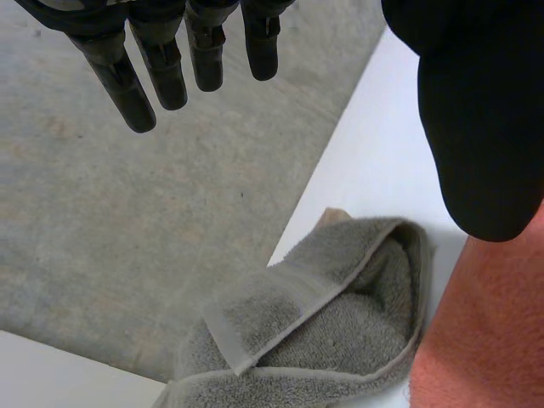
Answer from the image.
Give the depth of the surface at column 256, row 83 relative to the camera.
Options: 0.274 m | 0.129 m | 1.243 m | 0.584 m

0.584 m

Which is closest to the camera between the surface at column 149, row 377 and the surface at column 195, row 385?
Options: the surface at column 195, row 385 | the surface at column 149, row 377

the surface at column 195, row 385

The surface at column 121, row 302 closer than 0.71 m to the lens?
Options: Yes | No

Yes

